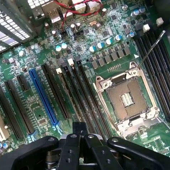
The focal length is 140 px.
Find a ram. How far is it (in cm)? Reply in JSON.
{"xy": [70, 96], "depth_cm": 21.5}
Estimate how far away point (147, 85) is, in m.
0.213
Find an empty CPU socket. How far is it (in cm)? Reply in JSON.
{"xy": [127, 97], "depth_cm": 21.5}
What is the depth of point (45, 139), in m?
0.105
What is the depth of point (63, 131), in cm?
22.2
